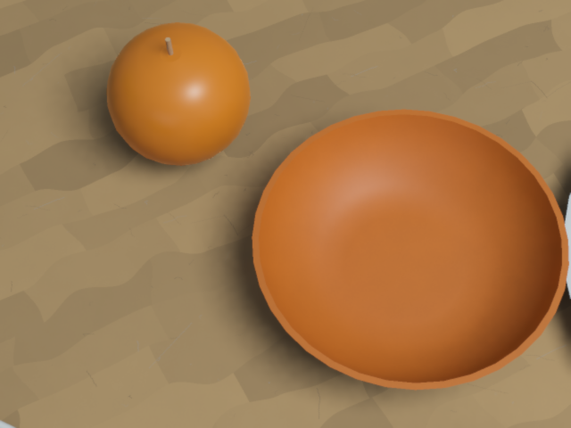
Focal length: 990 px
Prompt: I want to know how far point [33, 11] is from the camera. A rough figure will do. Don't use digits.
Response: Fifty-six centimetres.

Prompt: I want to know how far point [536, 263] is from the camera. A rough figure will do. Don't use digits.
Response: Forty-six centimetres.

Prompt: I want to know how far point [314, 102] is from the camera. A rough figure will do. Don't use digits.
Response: Fifty-three centimetres.

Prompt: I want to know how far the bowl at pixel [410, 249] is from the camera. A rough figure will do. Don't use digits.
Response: Forty-eight centimetres.

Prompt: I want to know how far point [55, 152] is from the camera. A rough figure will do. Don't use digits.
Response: Fifty-two centimetres.

